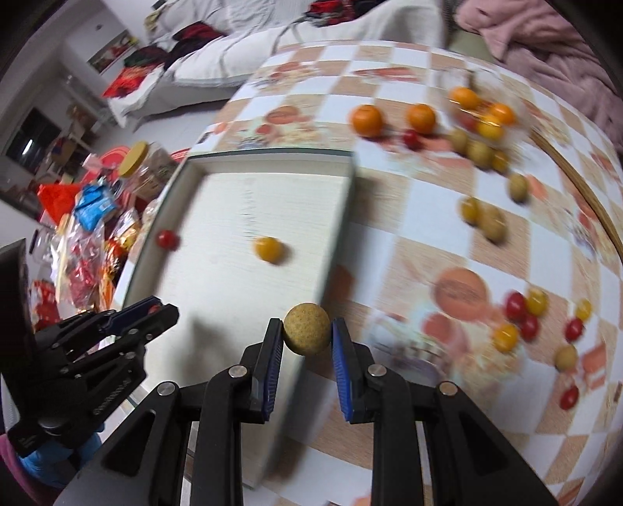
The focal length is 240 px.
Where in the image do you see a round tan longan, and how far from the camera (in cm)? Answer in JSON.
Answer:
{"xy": [307, 329], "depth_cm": 11.4}

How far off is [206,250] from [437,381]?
244 mm

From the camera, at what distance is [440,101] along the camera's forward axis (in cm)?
22.2

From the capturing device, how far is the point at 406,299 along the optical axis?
0.565 feet

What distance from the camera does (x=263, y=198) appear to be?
0.772 ft

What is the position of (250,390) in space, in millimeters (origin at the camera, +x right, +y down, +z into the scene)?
(-19, 43, 73)

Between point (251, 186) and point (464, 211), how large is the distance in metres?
0.212

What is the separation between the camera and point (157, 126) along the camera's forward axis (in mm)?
1643

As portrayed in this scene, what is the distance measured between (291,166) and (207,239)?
0.383 ft

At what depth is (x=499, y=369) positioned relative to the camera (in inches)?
5.11

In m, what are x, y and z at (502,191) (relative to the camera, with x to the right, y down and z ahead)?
(0.196, -0.074, 0.169)

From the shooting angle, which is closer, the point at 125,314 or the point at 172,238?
the point at 125,314

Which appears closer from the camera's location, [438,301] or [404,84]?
[438,301]

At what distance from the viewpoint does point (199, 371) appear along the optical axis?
195mm

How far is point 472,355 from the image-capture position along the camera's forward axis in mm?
142

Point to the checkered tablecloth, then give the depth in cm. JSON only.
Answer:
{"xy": [389, 253], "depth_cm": 18.7}

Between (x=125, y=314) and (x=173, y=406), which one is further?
(x=125, y=314)

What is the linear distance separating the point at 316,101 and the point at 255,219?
0.199m

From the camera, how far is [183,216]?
26.5cm
